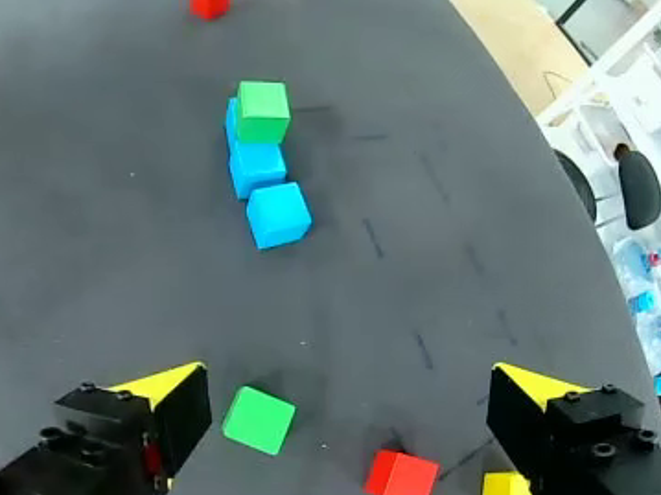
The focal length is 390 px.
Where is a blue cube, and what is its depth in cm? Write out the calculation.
Location: (280, 218)
Edges: (251, 222), (306, 206)
Apparent size = √((306 - 251)² + (222 - 206)²) = 57 px
Actual size ≈ 3.5 cm
Distance = focal length · actual size / apparent size = 390 · 3.5 / 57 = 23.9 cm
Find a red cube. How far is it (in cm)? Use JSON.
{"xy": [402, 477], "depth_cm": 19.2}
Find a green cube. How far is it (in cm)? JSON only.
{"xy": [260, 416], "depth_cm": 18.0}
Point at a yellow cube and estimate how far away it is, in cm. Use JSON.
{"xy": [505, 490], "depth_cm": 21.7}
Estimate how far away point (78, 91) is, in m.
0.236
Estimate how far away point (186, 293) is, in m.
0.219
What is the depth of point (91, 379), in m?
0.174
